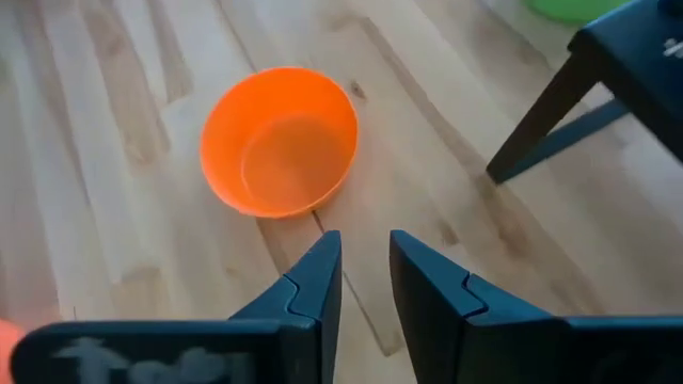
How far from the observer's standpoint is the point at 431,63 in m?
0.30

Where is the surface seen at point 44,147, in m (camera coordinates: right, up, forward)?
(-0.291, 0.041, 0.338)

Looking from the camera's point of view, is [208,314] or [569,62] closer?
[569,62]

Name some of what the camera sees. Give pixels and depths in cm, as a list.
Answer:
- bowl [280, 155]: 29.6 cm

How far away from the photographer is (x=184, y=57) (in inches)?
13.69

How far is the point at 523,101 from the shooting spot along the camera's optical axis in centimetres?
28.0

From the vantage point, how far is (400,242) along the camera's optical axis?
0.10 meters

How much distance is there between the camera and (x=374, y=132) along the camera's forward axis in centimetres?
29.2

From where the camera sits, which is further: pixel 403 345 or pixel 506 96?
pixel 506 96

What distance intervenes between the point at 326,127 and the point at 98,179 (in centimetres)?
21.5

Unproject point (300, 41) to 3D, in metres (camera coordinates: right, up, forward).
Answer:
(-0.038, 0.143, 0.332)

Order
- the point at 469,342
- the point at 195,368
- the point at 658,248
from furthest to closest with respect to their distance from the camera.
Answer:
the point at 658,248, the point at 469,342, the point at 195,368

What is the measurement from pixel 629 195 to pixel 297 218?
0.24 metres

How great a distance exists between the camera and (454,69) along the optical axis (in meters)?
0.30

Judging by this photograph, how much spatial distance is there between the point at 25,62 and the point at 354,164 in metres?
0.39

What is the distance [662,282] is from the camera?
0.745 ft

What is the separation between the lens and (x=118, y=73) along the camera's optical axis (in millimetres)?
354

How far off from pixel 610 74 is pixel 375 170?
175mm
